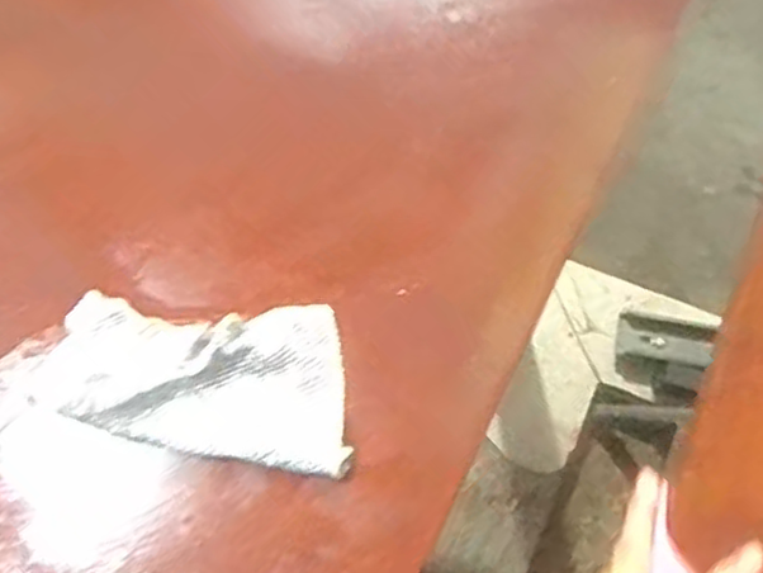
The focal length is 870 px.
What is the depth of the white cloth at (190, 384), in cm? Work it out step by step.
Edge pixels: (36, 373), (344, 422)
True size ≈ 18.6 cm
Size in the image = √((344 - 36)² + (422 - 373)²) = 312 px
Distance from the camera = focal length × true size / size in the image = 870 × 18.6 / 312 = 51.9 cm
